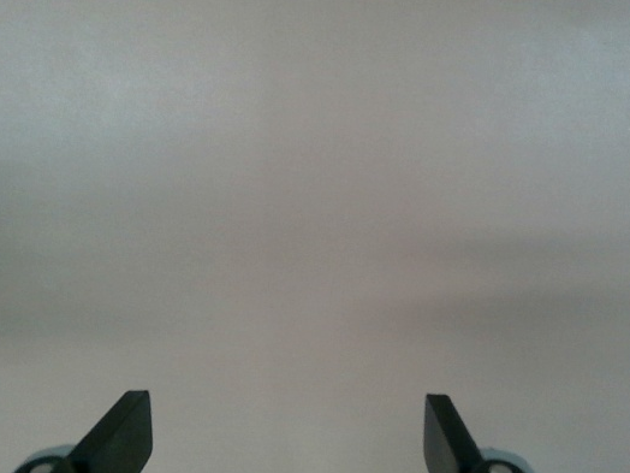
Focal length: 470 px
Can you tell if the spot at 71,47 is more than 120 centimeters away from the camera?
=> Nope
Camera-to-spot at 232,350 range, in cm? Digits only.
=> 57.6
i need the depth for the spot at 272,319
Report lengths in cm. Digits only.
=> 56.8
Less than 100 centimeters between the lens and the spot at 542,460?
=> Yep
